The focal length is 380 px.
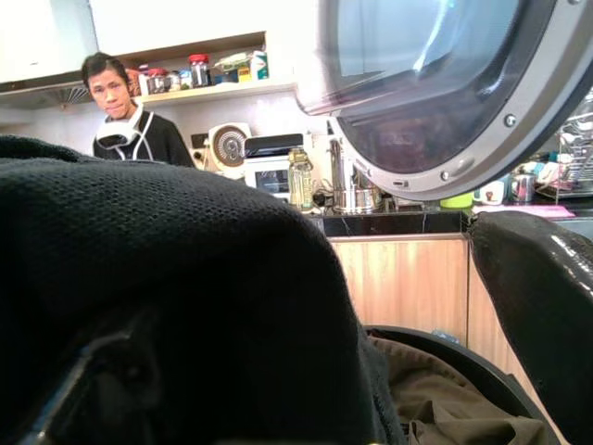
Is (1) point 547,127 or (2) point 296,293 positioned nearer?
(2) point 296,293

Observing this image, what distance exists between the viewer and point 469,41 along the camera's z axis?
0.317 meters

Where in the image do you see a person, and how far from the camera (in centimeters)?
(125, 111), 144.5 centimeters

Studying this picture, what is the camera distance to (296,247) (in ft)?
0.234

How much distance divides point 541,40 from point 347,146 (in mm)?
305

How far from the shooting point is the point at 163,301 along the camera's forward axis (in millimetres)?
64

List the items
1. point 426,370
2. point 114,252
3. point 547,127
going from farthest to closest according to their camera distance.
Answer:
1. point 426,370
2. point 547,127
3. point 114,252

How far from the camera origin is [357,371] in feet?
0.255

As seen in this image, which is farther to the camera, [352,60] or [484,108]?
[352,60]

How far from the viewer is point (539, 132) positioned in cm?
31.4

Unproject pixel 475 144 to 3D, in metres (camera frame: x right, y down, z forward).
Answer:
(0.170, -0.070, 0.356)

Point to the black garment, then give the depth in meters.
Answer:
(167,277), 0.063 meters

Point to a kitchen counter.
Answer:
(390, 222)

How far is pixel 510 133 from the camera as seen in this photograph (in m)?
0.320

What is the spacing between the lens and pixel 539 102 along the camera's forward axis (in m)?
0.297

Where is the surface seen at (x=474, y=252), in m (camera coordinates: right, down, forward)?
(0.046, 0.009, 0.098)

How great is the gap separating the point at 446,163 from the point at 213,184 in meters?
0.377

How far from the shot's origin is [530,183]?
1.278 metres

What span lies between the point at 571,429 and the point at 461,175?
1.122 feet

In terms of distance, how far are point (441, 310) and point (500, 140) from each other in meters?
1.094
